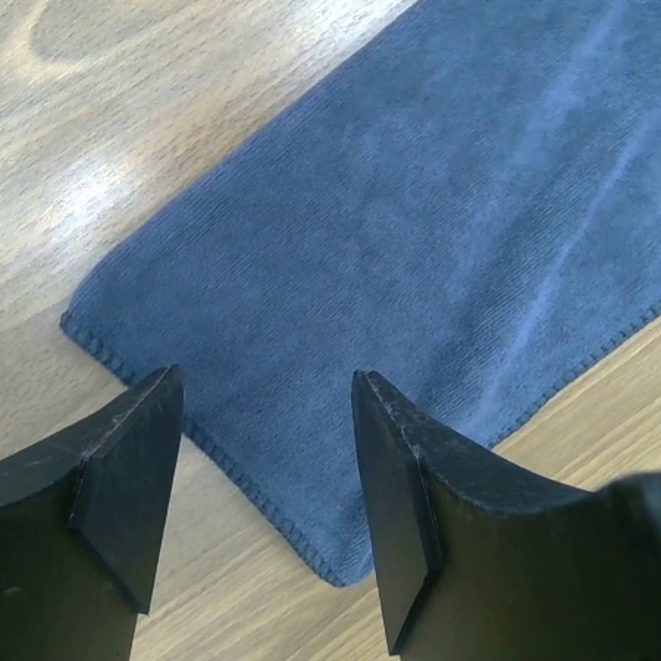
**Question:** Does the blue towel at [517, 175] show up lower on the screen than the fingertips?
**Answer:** No.

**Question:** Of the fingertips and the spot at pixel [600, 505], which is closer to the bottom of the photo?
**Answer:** The spot at pixel [600, 505] is closer to the bottom edge than the fingertips.

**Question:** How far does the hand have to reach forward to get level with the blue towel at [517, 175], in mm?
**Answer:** Along where the gripper points, the separation between its tips and the blue towel at [517, 175] is 73 millimetres.

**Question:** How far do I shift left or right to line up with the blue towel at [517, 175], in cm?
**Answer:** Measured left/right from the fingertips, the blue towel at [517, 175] sits 8.1 centimetres right.

